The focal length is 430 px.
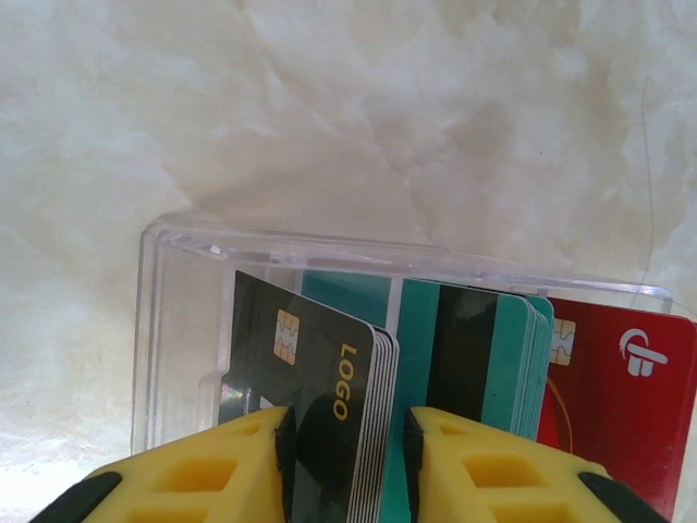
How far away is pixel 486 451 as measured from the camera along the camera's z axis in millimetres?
70

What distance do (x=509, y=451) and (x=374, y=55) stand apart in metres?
0.12

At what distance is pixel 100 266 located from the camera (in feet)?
0.37

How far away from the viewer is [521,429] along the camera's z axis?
8.8 centimetres

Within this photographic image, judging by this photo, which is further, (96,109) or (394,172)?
(394,172)

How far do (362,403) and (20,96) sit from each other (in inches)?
4.23

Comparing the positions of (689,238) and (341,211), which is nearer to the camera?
(341,211)

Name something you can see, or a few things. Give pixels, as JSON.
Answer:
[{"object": "clear tray", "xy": [174, 327]}]

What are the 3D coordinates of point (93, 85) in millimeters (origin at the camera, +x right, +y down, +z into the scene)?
(-64, -46, 107)

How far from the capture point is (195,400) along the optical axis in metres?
0.13

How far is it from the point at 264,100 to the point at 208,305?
61 millimetres

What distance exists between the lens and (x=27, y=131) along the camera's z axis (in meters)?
0.10

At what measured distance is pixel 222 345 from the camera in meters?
0.13

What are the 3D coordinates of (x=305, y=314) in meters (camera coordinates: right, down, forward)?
(-0.009, 0.010, 0.091)

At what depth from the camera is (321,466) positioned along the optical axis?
83 millimetres

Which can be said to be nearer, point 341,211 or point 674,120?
point 341,211

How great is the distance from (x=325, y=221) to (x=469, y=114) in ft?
0.21

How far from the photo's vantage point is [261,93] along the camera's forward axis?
12.1 cm
